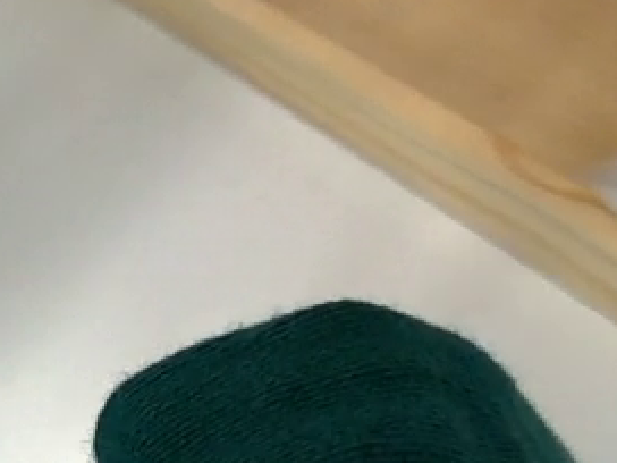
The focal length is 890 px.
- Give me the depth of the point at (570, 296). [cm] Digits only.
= 38.3
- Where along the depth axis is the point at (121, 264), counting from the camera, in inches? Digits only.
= 16.9
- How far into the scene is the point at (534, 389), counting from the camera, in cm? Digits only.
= 36.5
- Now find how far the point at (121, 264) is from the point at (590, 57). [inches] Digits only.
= 9.6
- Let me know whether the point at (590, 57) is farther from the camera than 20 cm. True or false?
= True.
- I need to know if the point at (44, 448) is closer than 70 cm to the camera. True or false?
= True.
